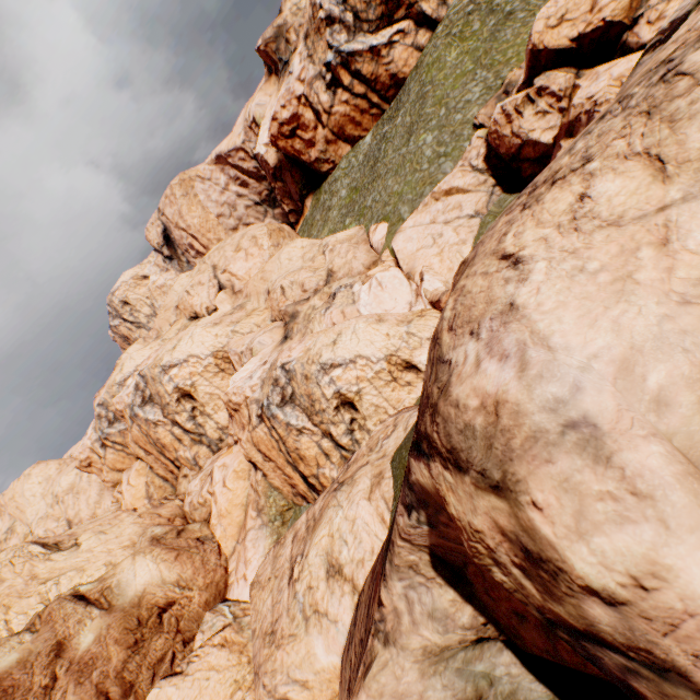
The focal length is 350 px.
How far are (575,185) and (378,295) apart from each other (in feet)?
76.6

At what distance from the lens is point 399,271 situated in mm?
25203

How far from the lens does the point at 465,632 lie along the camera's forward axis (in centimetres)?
234

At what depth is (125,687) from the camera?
1833cm

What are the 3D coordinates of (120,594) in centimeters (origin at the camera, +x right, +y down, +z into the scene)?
(-1453, 1550, 2219)

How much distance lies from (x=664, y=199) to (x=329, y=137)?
5590 centimetres

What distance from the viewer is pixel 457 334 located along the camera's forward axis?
217 cm

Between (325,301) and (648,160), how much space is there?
92.7ft

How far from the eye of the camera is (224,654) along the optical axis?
2016 cm

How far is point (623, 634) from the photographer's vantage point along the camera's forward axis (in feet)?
2.74

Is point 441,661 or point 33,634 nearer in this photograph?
point 441,661

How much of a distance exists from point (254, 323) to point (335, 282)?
13.7 m

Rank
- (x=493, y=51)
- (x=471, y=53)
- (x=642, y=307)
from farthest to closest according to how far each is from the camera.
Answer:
(x=471, y=53) > (x=493, y=51) > (x=642, y=307)

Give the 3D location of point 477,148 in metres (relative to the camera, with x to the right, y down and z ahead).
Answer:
(9.41, -14.90, 25.84)

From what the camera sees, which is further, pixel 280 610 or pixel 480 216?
pixel 480 216

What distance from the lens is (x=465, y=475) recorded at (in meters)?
1.26

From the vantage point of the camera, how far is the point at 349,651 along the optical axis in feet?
12.8

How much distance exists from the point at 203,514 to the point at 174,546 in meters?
4.48

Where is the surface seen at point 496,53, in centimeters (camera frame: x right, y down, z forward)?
(1282, -2606, 3072)

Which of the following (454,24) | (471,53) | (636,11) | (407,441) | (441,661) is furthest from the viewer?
(454,24)

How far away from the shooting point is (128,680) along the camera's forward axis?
60.9 feet

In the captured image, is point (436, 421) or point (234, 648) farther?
point (234, 648)

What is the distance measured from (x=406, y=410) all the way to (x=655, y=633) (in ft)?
22.5
